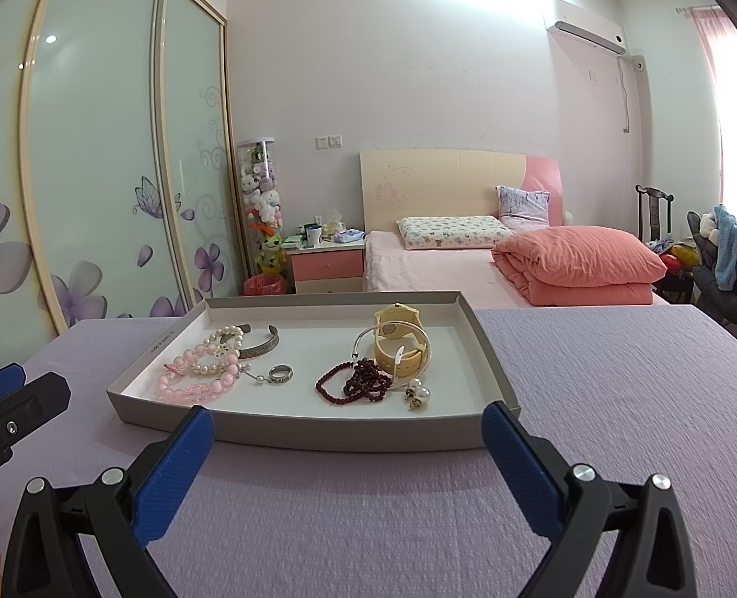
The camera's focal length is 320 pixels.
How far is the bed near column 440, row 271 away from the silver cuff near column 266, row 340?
About 1.198 m

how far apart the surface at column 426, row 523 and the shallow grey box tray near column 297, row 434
About 0.100 m

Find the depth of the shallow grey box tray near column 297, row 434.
About 0.193 m

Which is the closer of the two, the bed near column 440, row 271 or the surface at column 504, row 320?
The surface at column 504, row 320

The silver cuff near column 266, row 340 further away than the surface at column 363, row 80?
No

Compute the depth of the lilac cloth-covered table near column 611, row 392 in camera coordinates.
About 0.227 m

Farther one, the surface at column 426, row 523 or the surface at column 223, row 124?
The surface at column 223, row 124

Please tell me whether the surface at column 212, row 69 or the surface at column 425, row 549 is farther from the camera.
The surface at column 212, row 69

